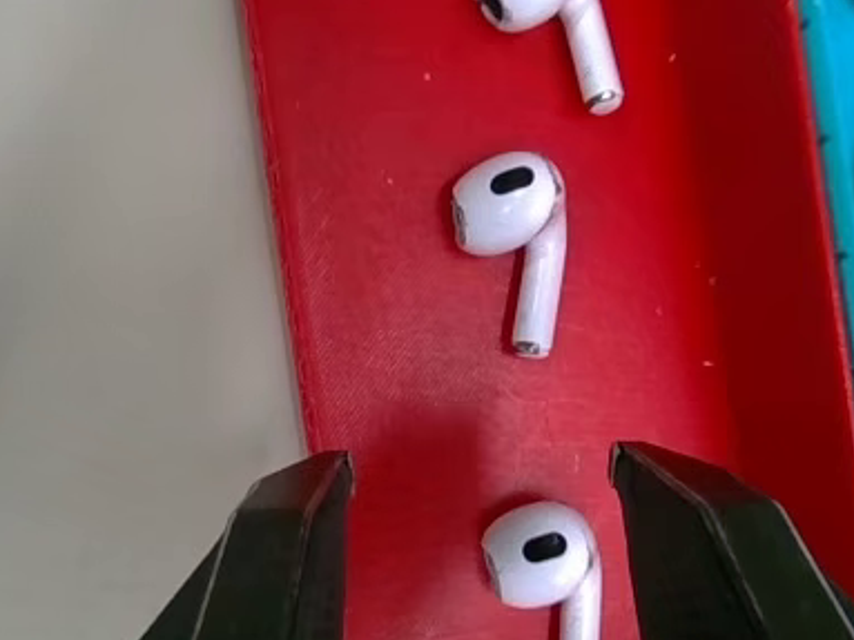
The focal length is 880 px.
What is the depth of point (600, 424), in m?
0.170
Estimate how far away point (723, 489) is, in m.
0.080
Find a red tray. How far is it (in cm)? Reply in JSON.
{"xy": [701, 344], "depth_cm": 17.5}
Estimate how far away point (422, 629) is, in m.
0.164
